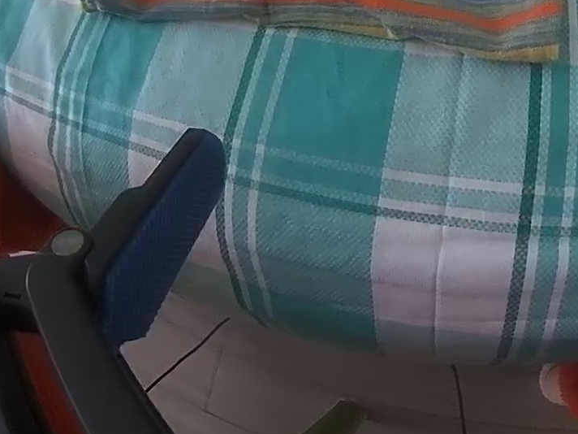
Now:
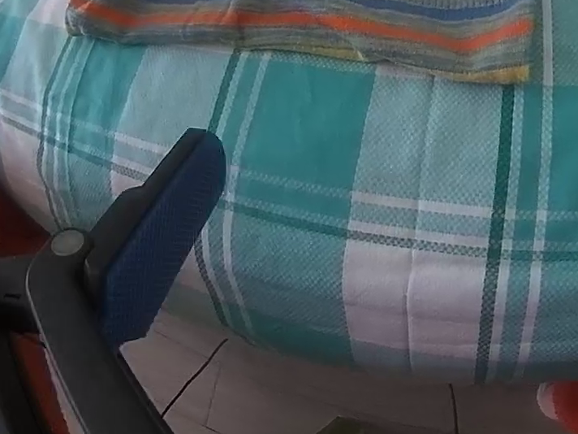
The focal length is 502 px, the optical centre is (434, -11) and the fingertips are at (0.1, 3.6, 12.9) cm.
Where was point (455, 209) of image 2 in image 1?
[485, 186]
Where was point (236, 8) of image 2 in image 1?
out of view
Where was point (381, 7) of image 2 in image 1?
out of view
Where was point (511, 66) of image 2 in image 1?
[541, 45]
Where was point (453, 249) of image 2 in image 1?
[483, 226]
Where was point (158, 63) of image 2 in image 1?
[179, 40]
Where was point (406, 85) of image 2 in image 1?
[435, 63]
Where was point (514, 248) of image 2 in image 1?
[543, 224]
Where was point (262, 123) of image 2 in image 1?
[289, 101]
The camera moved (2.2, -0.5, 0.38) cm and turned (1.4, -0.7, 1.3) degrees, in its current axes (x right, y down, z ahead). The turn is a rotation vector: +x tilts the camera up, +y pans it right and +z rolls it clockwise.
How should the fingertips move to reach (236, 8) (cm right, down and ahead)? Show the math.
Same point in image 1: out of view, so can't triangulate
Estimated depth ≈ 31.7 cm
Right of the camera ≈ -13.2 cm
Down from the camera ≈ 1.3 cm
From the fingertips = (right, down, depth) − fingertips = (-13.2, 1.3, 31.7) − (0.1, 3.6, 12.9) = (-13.3, -2.3, 18.8) cm
If I closed now, would that point be between the fingertips? no
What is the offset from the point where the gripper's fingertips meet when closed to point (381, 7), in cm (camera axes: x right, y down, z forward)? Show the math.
Same point in image 1: out of view, so can't triangulate
Estimated depth ≈ 31.4 cm
Right of the camera = (x − centre x) × depth ÷ focal length = (381 − 434) × 31.4 ÷ 502 = -3.3 cm
Down from the camera = (y − centre y) × depth ÷ focal length = (7 − (-11)) × 31.4 ÷ 502 = 1.1 cm
From the fingertips = (right, down, depth) − fingertips = (-3.3, 1.1, 31.4) − (0.1, 3.6, 12.9) = (-3.4, -2.5, 18.5) cm
If I closed now, would that point be between the fingertips? no
